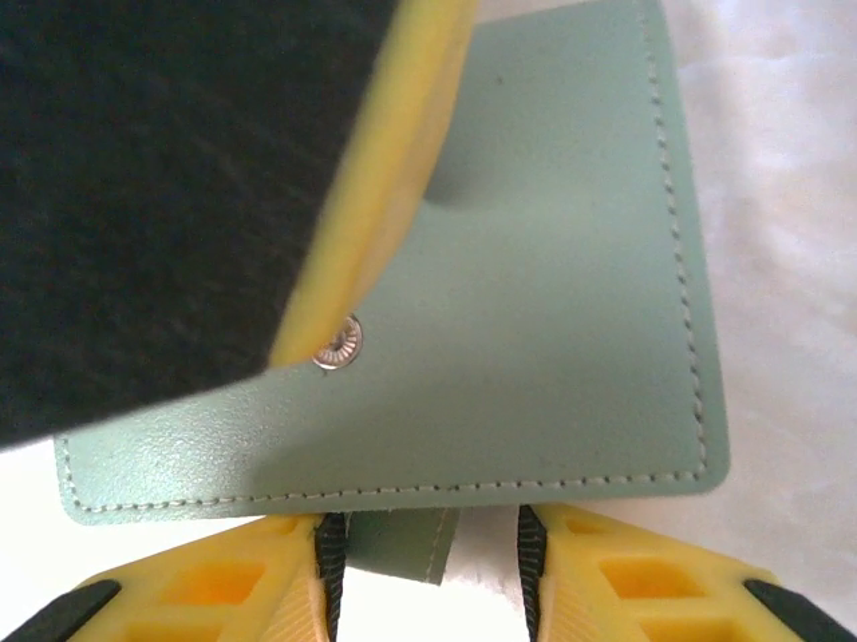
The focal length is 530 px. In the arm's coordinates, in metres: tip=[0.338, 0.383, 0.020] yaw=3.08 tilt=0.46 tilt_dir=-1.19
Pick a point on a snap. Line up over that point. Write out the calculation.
Snap: at (346, 348)
Where the gripper would land: (432, 525)
Offset right in the image: about -0.009 m
Offset up in the image: about 0.033 m
Image right, in the arm's axes = (cos(yaw), sin(yaw)) = (cos(3.08), sin(3.08)) = (-0.998, 0.062)
Image up, in the arm's axes = (-sin(yaw), cos(yaw)) = (-0.062, -0.998)
Move = offset right * image right + offset up * image up = -0.009 * (-0.998, 0.062) + 0.033 * (-0.062, -0.998) = (0.007, -0.033) m
New position = tip + move = (0.338, 0.383) + (0.007, -0.033) = (0.345, 0.350) m
Length of the move = sqrt(0.007^2 + (-0.033)^2) = 0.034 m
Already lined up (within 0.02 m)? 0.034 >= 0.02, so no
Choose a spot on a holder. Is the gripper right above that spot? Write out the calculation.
Holder: at (563, 294)
Where the gripper would land: (432, 525)
Offset right in the image: about 0.021 m
Offset up in the image: about 0.040 m
Image right, in the arm's axes = (cos(yaw), sin(yaw)) = (cos(3.08), sin(3.08)) = (-0.998, 0.062)
Image up, in the arm's axes = (-sin(yaw), cos(yaw)) = (-0.062, -0.998)
Move = offset right * image right + offset up * image up = 0.021 * (-0.998, 0.062) + 0.040 * (-0.062, -0.998) = (-0.023, -0.039) m
New position = tip + move = (0.338, 0.383) + (-0.023, -0.039) = (0.315, 0.344) m
Length of the move = sqrt((-0.023)^2 + (-0.039)^2) = 0.045 m
Lined up (within 0.02 m)? 0.045 >= 0.02, so no
